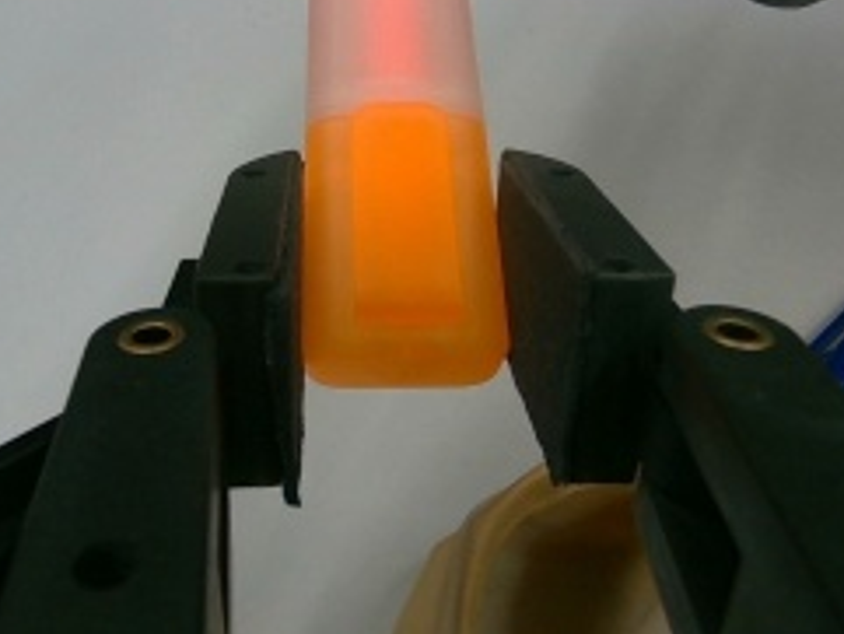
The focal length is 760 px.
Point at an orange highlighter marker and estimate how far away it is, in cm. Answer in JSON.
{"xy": [404, 288], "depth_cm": 8.6}
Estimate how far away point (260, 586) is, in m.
0.19
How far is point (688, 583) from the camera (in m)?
0.07
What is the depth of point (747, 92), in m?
0.28
